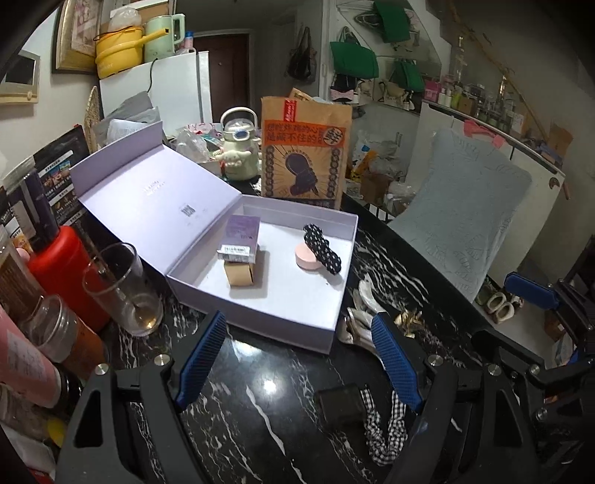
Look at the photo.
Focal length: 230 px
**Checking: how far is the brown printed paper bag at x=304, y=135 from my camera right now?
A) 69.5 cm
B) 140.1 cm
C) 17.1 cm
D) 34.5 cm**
D

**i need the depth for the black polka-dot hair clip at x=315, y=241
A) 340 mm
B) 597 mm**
A

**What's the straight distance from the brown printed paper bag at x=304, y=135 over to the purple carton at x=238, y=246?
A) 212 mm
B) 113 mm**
A

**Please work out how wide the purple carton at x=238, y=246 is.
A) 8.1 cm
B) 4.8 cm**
B

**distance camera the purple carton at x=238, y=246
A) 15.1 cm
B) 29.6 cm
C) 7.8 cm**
B

